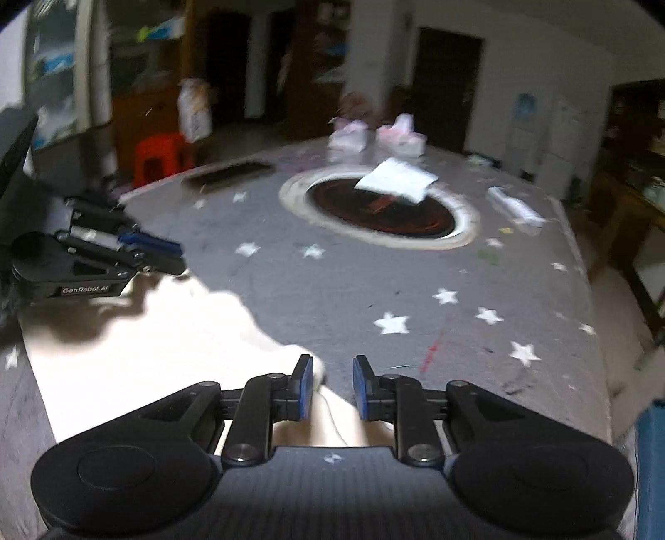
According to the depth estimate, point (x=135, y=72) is 1.462m from the camera.
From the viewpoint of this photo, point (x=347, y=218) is 0.403m away.
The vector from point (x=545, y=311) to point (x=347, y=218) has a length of 0.274m.
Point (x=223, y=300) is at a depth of 0.232m.
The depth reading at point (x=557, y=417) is 0.178m.
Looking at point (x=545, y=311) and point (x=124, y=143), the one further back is point (x=124, y=143).
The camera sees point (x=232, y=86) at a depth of 3.976m.
